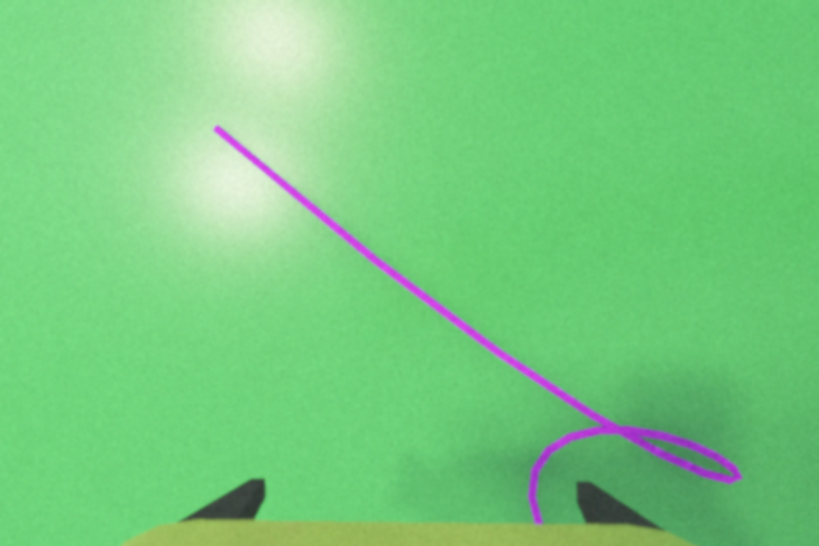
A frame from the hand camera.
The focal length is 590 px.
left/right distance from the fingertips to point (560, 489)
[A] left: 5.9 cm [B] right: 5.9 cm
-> [B]
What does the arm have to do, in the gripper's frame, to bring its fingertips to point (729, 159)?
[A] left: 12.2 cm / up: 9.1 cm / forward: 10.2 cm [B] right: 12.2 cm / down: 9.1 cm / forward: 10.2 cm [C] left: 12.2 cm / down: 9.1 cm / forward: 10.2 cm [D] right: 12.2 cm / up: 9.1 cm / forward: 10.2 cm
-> [D]
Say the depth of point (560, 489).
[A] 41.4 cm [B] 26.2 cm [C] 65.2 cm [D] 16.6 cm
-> [B]
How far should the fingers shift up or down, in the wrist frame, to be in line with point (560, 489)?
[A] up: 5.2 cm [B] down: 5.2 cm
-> [B]
